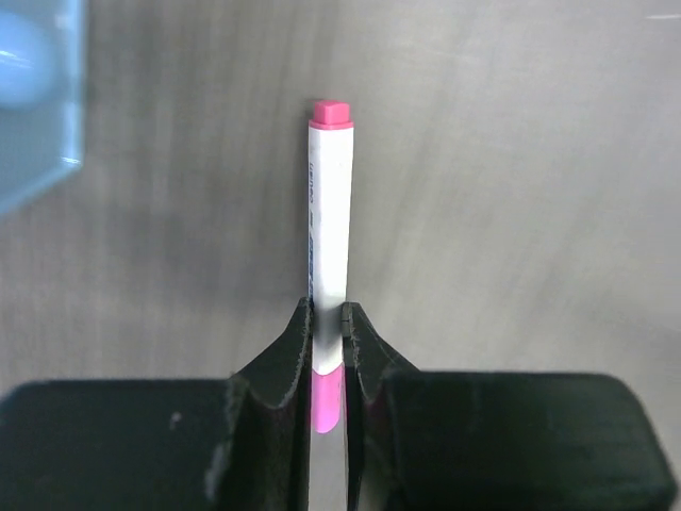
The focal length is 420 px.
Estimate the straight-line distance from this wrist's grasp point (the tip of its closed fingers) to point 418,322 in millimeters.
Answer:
39

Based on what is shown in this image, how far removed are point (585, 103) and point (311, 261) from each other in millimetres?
102

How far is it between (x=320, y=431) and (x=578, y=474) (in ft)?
0.505

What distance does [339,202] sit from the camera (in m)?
0.127

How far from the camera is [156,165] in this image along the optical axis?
0.440 feet

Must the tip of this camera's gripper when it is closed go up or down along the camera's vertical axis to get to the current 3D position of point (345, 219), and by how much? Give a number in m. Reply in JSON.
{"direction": "up", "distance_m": 0.030}

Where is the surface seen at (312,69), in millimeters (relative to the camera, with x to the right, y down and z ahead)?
(-9, -56, 125)

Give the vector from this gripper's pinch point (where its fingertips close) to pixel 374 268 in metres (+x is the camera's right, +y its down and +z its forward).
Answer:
(0.015, -0.014, 0.005)

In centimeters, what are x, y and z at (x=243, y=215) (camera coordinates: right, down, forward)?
(-3.4, -1.4, 14.3)

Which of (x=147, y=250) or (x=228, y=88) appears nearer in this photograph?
(x=228, y=88)

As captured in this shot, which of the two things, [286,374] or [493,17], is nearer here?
[286,374]

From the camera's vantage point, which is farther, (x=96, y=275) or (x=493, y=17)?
(x=96, y=275)

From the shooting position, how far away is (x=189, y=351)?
0.167 m

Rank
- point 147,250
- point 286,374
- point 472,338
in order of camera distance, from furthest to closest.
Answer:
point 472,338 → point 147,250 → point 286,374

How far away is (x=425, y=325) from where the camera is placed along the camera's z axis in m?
0.167

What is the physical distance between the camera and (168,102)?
0.415ft

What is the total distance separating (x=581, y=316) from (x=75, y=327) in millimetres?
201

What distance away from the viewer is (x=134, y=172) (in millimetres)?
135

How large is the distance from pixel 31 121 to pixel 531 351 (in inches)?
7.47

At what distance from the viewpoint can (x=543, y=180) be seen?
0.143m

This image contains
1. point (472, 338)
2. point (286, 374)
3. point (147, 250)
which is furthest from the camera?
point (472, 338)

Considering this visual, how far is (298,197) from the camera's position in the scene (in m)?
0.142

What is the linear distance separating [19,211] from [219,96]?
7.9cm

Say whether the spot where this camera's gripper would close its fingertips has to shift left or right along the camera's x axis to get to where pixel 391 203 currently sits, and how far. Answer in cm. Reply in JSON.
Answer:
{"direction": "right", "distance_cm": 2.0}

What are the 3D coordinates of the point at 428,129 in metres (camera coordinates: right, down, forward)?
(0.028, -0.041, 0.134)

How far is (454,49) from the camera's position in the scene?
12.4cm

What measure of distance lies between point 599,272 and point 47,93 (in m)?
0.183
